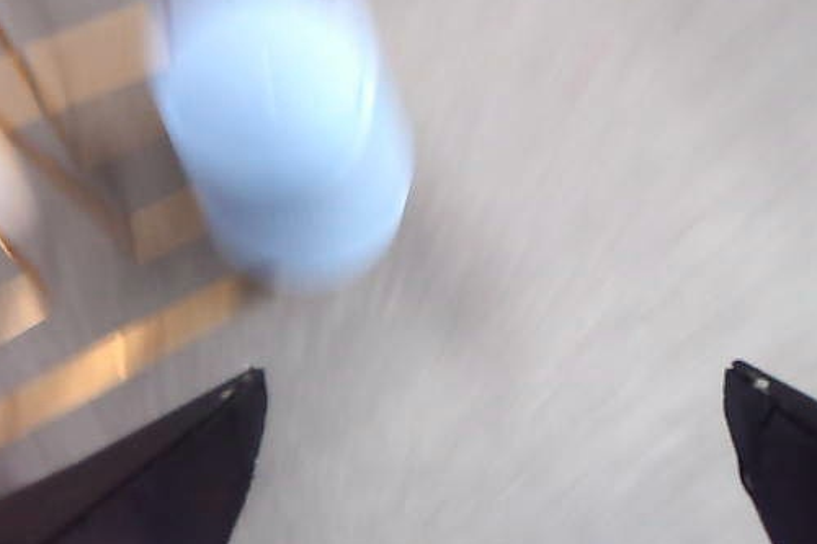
### hmm, the inverted cup at 286,124... left of my hand or right? Tell me briefly.
Left, judging by the image.

### Vertically, in the gripper's view, how far is the inverted cup at 286,124 from the jaws' center line? Tell me briefly.
3.2 centimetres up in the tool frame.

### Going 20 centimetres along the direction the fingers point: short of the inverted cup at 286,124 still? (yes/no)
No.

